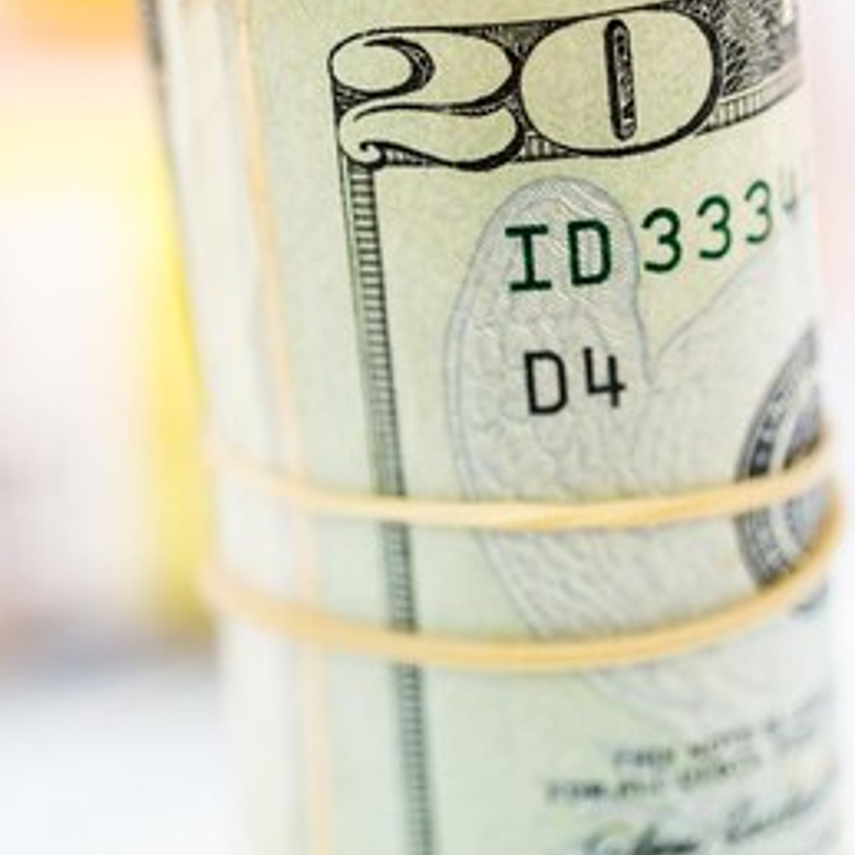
**Estimate the actual length of the rubber band near (526, 651). Report lengths in meters. Leave out the unit.**
0.031

**How far into the scene is the rubber band near (526, 651), counting from the camera, in meters? Leave out the unit.**
0.221

